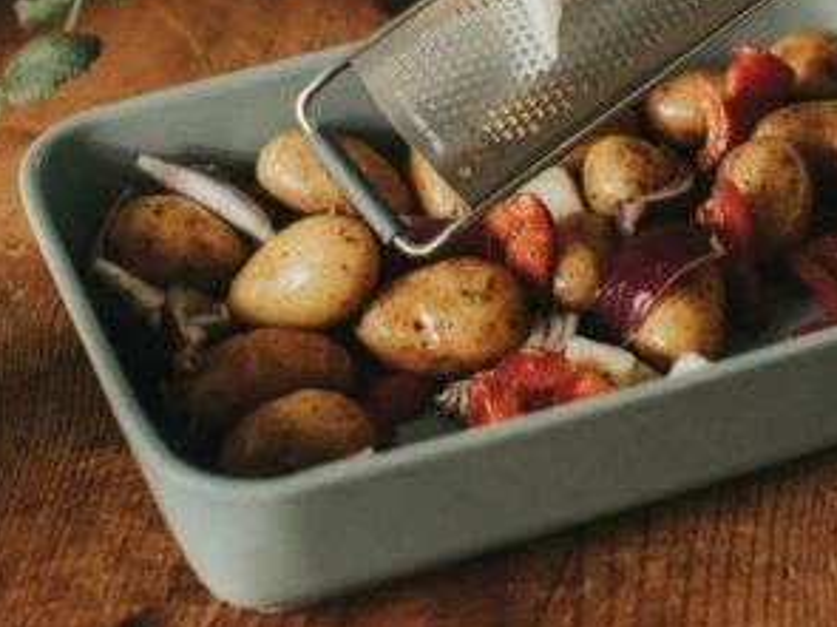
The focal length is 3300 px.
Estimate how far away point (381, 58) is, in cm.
104.5
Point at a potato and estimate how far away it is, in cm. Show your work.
Pixel: (259, 373)
Endpoints: (171, 395), (344, 350)
Apparent span = sqrt((344 - 171)**2 + (395 - 350)**2) = 179 px
Actual span ~ 5.4 cm
Depth = focal length * actual span / apparent span = 3300 * 5.4 / 179 = 99.6 cm
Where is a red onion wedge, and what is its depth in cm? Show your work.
Pixel: (211, 197)
Endpoints: (140, 157), (273, 231)
Apparent span = sqrt((273 - 140)**2 + (231 - 157)**2) = 152 px
Actual span ~ 4.9 cm
Depth = focal length * actual span / apparent span = 3300 * 4.9 / 152 = 106.4 cm
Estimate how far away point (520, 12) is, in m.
1.06
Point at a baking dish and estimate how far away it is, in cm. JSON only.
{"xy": [634, 424], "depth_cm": 96.0}
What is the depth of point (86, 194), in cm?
107.1
